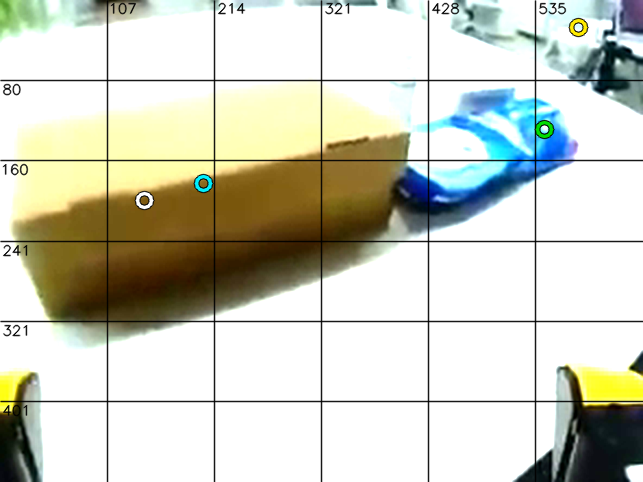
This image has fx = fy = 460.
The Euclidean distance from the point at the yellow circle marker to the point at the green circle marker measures 2.319 metres.
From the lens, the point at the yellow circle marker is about 2.143 metres away.
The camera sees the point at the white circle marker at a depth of 0.263 metres.
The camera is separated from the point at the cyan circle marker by 0.277 metres.
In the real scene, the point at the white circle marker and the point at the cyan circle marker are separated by 0.038 metres, point to point.
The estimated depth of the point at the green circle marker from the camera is 0.493 metres.
